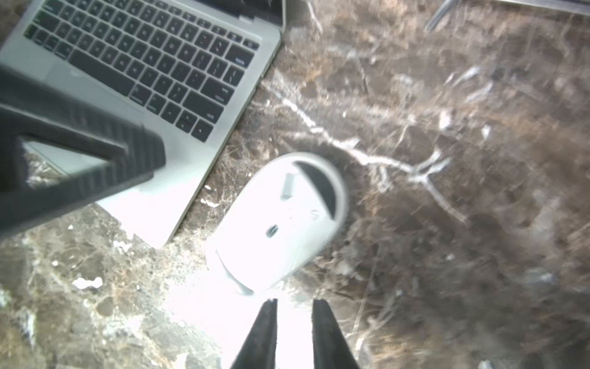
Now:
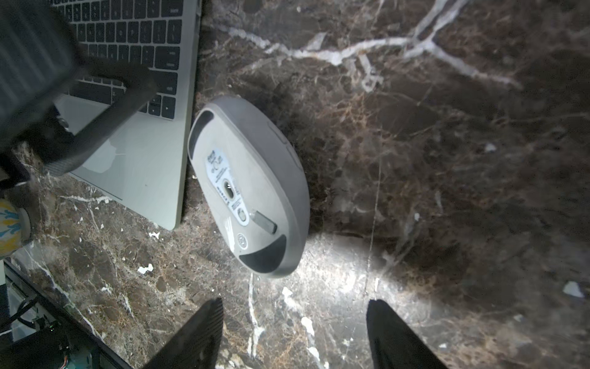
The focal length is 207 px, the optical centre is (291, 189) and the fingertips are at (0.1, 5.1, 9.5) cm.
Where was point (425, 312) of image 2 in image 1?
out of view
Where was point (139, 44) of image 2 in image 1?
[189, 65]
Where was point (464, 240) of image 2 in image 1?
[427, 318]
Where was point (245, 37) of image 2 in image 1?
[295, 110]
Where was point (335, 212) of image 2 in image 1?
[337, 273]
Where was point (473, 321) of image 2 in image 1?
out of view
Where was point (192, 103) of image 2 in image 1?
[228, 137]
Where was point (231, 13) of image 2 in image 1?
[289, 89]
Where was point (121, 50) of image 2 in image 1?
[165, 60]
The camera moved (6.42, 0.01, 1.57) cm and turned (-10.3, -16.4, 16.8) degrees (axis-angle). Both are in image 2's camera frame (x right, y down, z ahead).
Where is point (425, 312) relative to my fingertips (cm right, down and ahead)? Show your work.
In image 1: out of view, so can't triangulate
Estimated depth ≈ 11.7 cm
Right of the camera ≈ 7.6 cm
Down from the camera ≈ 6.5 cm
Offset = (right, down, depth) - fingertips = (7.6, 6.5, 11.7) - (0.1, 5.1, 9.5) = (7.5, 1.4, 2.2) cm
Between the fingers? no
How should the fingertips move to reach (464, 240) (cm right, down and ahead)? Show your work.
In image 1: (427, 318)
Lens distortion: small
With the camera's turn undone = (427, 318) rotated by (10.3, 16.4, -16.8) degrees = (553, 240)
Parallax in x = 553 - 464 = 89 px
Pixels from centre = 553 - 291 = 262 px
Depth = (focal length × move right - pixels from centre × move ahead) / parallax = (207 × 6.42 - 262 × 1.57) / 89 = (1328.94 - 411.34) / 89 = 917.6 / 89 = 10.3 cm
Right of the camera ≈ 8.6 cm
Down from the camera ≈ 2.3 cm
Offset = (right, down, depth) - fingertips = (8.6, 2.3, 10.3) - (0.1, 5.1, 9.5) = (8.5, -2.8, 0.8) cm
Between the fingers? no
